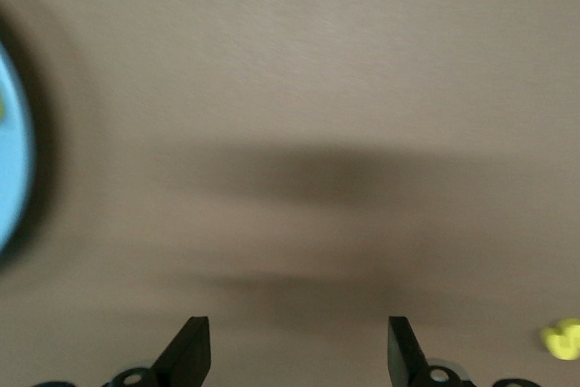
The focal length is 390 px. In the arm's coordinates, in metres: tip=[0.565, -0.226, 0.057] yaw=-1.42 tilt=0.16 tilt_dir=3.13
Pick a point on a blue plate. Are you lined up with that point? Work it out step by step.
Blue plate: pixel (14, 119)
Spot straight below the gripper: (307, 264)
Offset right in the image ≈ -0.142 m
Offset up in the image ≈ 0.087 m
Image right, in the arm's axes = (cos(yaw), sin(yaw)) = (cos(-1.42), sin(-1.42)) = (0.150, -0.989)
Image up, in the arm's axes = (-sin(yaw), cos(yaw)) = (0.989, 0.150)
Move = offset right × image right + offset up × image up = -0.142 × (0.150, -0.989) + 0.087 × (0.989, 0.150) = (0.065, 0.153) m
New position = tip + move = (0.565, -0.226) + (0.065, 0.153) = (0.630, -0.073) m
Distance to move = √(0.065² + 0.153²) = 0.166 m
Lined up (within 0.02 m)? 0.166 ≥ 0.02, so no
